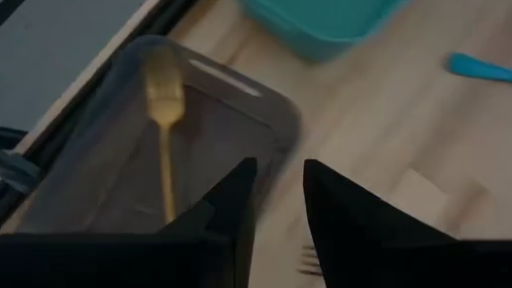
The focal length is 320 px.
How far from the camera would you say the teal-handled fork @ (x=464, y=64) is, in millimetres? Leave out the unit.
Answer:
292
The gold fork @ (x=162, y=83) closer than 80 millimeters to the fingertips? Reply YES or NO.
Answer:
NO
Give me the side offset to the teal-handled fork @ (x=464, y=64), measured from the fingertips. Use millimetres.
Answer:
right by 181
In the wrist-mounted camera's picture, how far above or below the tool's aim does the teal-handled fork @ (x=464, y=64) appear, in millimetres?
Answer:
up by 4
